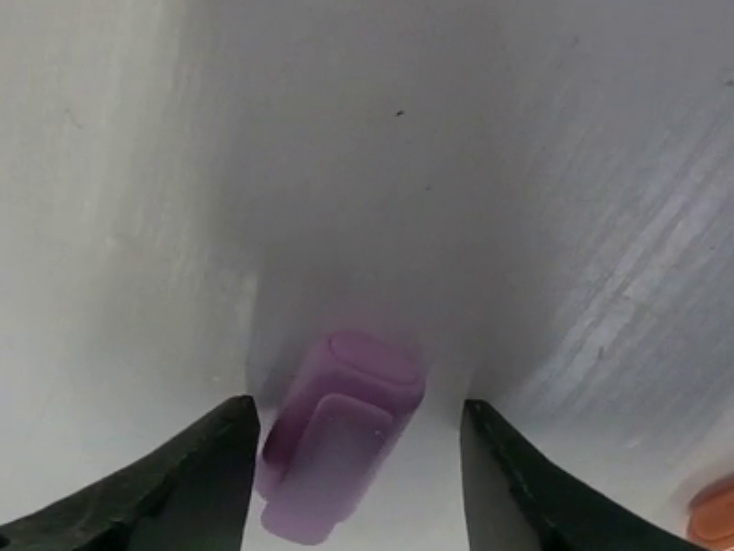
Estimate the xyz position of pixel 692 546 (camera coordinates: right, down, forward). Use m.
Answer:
(0.035, 0.029, 0.074)

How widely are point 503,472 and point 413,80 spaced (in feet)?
0.204

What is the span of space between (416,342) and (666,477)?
61 millimetres

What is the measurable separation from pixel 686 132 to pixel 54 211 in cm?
11.2

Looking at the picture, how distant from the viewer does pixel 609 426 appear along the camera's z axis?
14.3 cm

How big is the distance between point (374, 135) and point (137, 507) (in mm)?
69

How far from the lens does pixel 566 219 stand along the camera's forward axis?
12.4cm

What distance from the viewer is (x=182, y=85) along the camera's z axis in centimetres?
12.3

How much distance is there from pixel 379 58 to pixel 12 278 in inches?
3.36

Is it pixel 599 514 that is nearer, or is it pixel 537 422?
pixel 599 514

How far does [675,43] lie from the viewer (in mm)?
110

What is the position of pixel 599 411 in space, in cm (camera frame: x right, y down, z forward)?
(4.6, 2.7, 14.2)

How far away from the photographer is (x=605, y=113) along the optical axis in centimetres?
11.6

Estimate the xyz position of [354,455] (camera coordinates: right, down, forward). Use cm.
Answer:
(-0.2, 3.4, 13.6)

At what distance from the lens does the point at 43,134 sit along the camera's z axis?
130mm

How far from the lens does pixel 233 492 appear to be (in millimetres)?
126

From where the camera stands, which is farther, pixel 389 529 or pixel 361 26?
pixel 389 529

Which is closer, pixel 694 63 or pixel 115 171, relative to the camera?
pixel 694 63

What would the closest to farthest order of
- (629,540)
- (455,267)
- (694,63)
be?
(629,540), (694,63), (455,267)

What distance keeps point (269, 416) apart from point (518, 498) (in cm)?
7.4

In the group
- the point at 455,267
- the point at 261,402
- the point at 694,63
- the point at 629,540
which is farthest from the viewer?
the point at 261,402

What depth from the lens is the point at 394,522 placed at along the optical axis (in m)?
0.163

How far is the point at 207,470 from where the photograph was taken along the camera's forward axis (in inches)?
4.32
